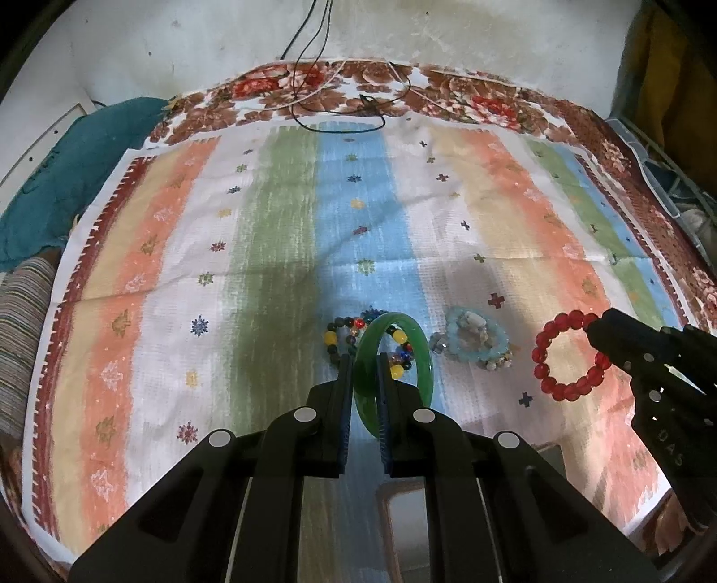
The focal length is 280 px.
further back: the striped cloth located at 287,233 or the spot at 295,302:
the striped cloth located at 287,233
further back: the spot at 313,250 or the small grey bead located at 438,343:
the spot at 313,250
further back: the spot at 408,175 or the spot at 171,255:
the spot at 408,175
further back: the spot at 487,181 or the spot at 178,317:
the spot at 487,181
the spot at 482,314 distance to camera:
27.3cm
